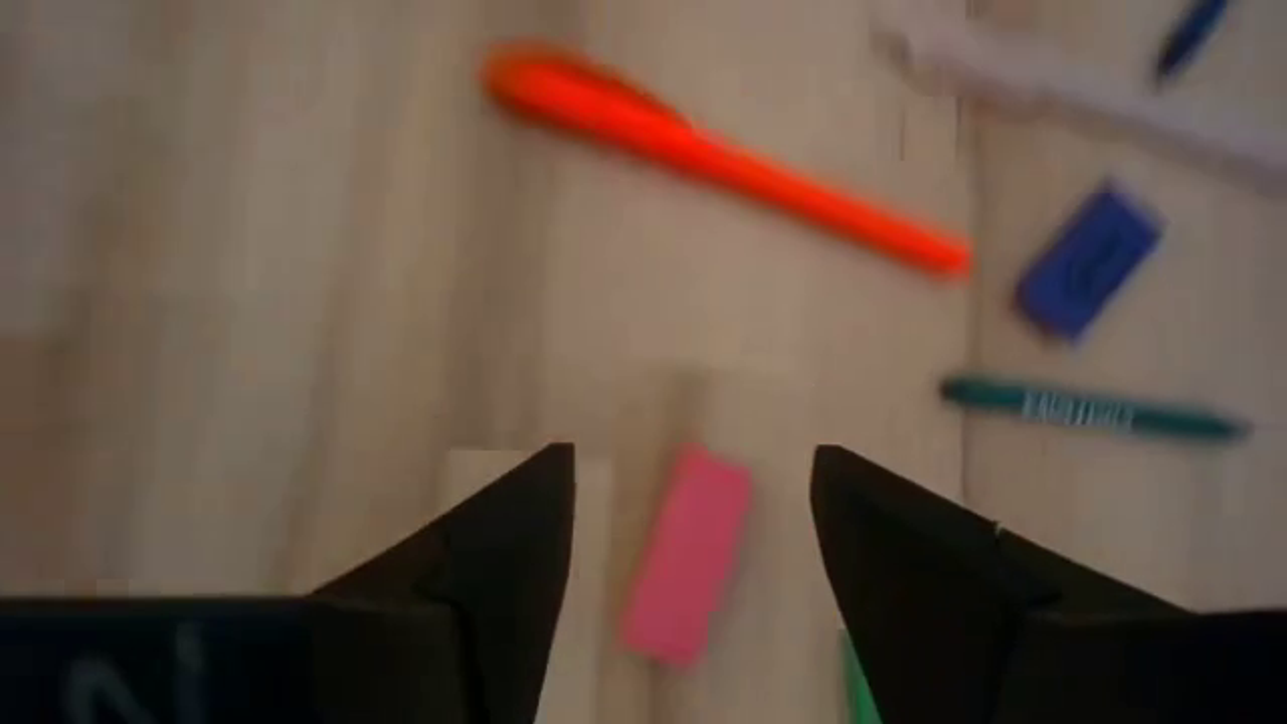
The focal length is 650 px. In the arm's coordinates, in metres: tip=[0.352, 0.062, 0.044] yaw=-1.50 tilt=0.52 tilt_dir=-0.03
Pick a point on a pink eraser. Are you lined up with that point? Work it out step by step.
Pink eraser: at (686, 552)
Spot straight below the gripper: (676, 480)
Error right in the picture ≈ 0.003 m
Error up in the picture ≈ -0.018 m
Picture right, in the arm's axes = (cos(yaw), sin(yaw)) = (cos(-1.50), sin(-1.50)) = (0.071, -0.997)
Picture up, in the arm's axes = (-sin(yaw), cos(yaw)) = (0.997, 0.071)
Move = error right · picture right + error up · picture up = 0.003 · (0.071, -0.997) + (-0.018) · (0.997, 0.071) = (-0.018, -0.004) m
Goal = tip + move = (0.352, 0.062) + (-0.018, -0.004) = (0.334, 0.058) m
Distance to move = √((-0.018)² + (-0.004)²) = 0.018 m
Lined up (within 0.02 m)? 0.018 < 0.02, so yes
